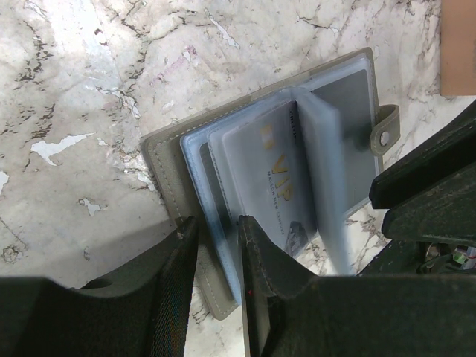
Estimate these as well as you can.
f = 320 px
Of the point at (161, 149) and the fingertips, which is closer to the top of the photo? the point at (161, 149)
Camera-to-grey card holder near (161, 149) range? 138 mm
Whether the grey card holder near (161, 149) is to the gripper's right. no
